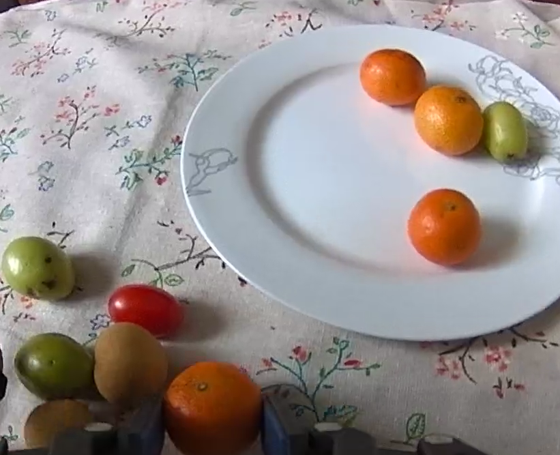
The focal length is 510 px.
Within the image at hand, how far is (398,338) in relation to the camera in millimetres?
174

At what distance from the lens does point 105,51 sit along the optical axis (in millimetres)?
327

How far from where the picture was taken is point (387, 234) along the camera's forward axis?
0.696 ft

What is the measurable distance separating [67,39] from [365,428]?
348 millimetres

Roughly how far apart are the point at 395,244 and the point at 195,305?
0.087 m

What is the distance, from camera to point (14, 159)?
0.907 feet

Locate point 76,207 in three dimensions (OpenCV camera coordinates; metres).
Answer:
(-0.103, -0.012, 0.244)

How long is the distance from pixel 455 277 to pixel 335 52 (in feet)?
0.517

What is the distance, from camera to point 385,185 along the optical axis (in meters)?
0.230

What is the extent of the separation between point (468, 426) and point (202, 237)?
13.7 centimetres

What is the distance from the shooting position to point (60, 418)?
15.5 centimetres

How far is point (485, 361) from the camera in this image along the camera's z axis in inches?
6.82

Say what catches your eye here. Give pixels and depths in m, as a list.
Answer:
- white plate (307, 209): 0.224 m
- red tomato (144, 308): 0.187 m
- kiwi (131, 363): 0.165 m
- orange tangerine (213, 408): 0.126 m
- small green fruit (505, 131): 0.222 m

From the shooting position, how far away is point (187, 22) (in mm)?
338

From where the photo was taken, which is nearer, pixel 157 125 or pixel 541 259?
pixel 541 259

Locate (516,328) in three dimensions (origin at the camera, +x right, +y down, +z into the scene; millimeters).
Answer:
(93, 36, 180)

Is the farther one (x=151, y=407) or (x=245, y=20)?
(x=245, y=20)

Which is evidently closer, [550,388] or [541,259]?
[550,388]
